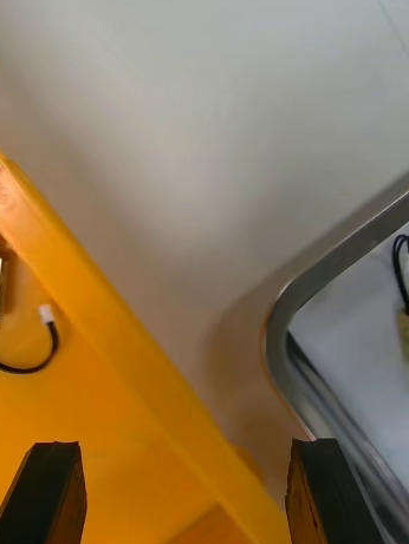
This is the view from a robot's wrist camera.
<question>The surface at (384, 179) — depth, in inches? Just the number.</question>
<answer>9.3</answer>
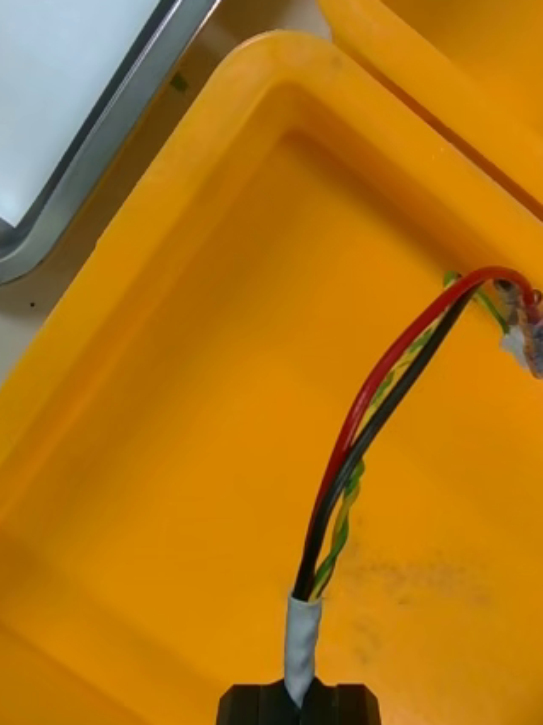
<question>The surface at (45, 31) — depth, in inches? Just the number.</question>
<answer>10.5</answer>
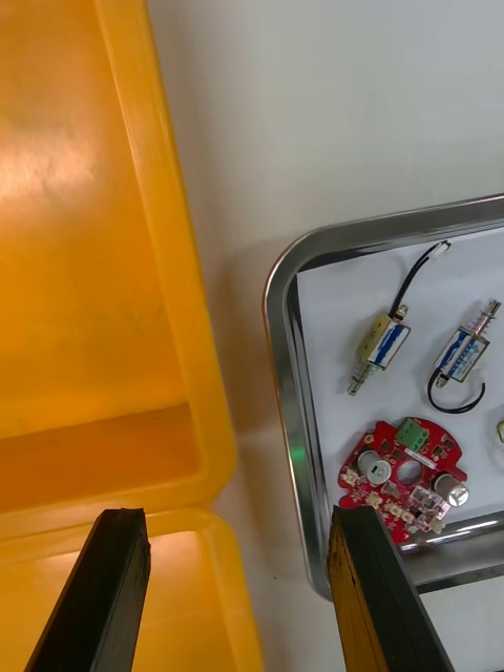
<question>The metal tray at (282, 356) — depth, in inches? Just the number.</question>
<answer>8.6</answer>
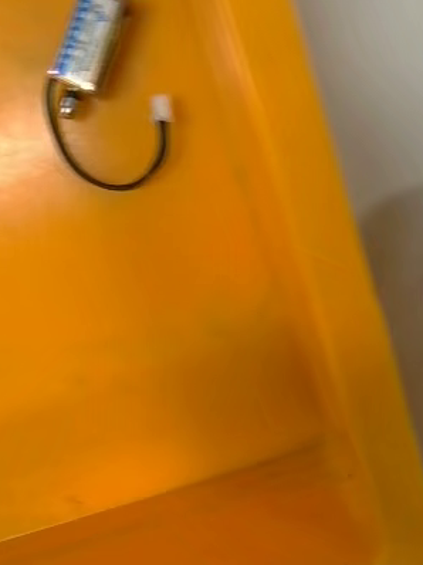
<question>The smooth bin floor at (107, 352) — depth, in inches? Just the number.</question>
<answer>8.4</answer>
